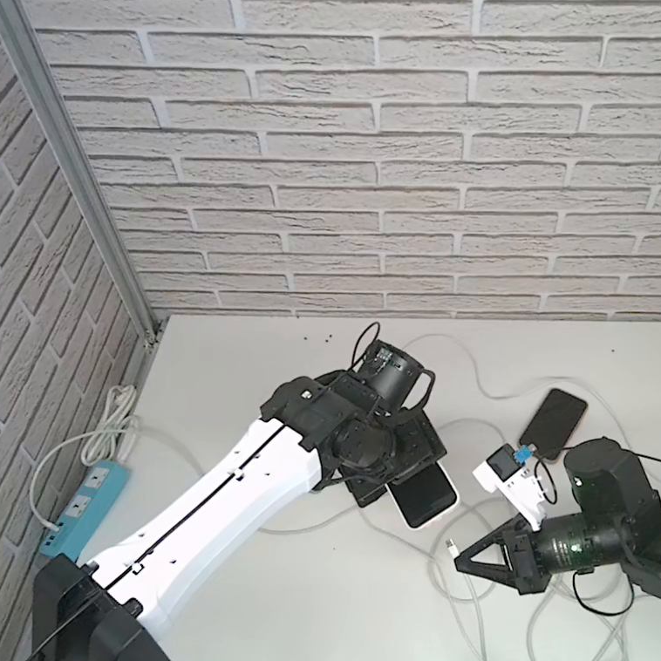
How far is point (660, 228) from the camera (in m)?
1.090
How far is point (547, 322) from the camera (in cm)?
125.1
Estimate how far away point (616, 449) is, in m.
0.599
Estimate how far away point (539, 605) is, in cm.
88.4
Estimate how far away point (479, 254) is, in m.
1.125
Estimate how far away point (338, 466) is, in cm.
55.7
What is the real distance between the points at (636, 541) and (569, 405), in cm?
54.5
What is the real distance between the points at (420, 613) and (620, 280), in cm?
70.3
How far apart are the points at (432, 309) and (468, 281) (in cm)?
9.5
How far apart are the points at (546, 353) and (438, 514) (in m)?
0.552
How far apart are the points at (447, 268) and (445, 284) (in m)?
0.038
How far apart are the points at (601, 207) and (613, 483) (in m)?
0.632
